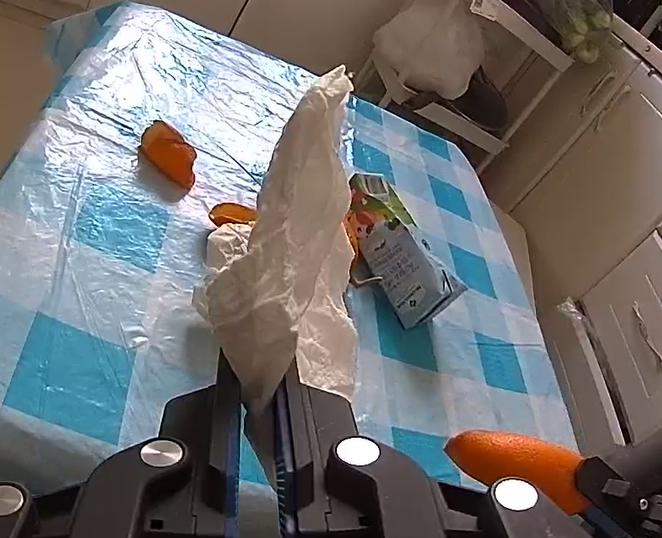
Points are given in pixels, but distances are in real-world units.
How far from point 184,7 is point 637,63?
109.2 cm

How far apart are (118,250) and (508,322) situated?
368 mm

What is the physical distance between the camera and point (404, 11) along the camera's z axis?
1049 millimetres

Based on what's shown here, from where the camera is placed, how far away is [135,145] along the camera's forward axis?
0.349 metres

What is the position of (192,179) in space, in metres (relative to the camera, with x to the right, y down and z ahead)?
(-0.098, -0.064, 0.353)

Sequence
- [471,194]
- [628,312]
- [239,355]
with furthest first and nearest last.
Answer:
[628,312], [471,194], [239,355]

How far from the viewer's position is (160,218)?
0.320 meters

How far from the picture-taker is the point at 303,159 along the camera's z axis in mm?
107

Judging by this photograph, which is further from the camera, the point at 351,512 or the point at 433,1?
the point at 433,1

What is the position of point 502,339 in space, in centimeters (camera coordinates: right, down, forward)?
(16.3, 6.8, 46.5)

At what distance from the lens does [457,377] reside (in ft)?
1.291

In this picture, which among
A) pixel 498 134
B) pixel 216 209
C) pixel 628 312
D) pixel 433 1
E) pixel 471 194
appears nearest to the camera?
pixel 216 209

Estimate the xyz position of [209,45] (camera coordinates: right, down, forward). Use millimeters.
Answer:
(-127, -242, 509)

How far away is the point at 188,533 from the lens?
2.63 inches

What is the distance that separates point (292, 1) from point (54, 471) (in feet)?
3.896

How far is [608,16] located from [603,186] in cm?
37.4

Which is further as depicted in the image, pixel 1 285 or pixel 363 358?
pixel 363 358

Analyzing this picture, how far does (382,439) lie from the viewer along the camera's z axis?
12.18 inches

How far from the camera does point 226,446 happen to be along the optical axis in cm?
8.3

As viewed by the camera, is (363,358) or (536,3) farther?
(536,3)

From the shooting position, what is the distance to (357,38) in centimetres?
120.5

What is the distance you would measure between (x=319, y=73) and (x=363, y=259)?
98.6 centimetres

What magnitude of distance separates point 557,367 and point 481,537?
969 millimetres
